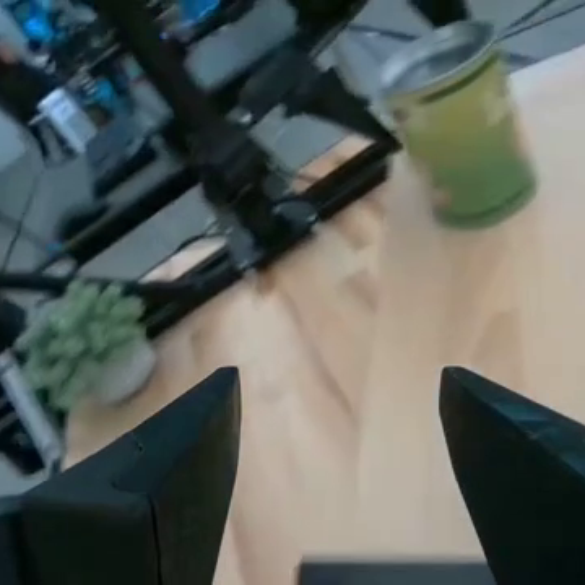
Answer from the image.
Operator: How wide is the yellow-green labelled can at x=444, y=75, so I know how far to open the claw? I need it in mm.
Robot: Roughly 63 mm
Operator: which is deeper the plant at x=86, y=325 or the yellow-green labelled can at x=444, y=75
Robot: The plant
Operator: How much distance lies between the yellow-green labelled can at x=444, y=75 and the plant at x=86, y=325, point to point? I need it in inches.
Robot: Roughly 18.0 in
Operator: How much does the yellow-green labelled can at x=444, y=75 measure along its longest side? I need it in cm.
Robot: Roughly 12.7 cm
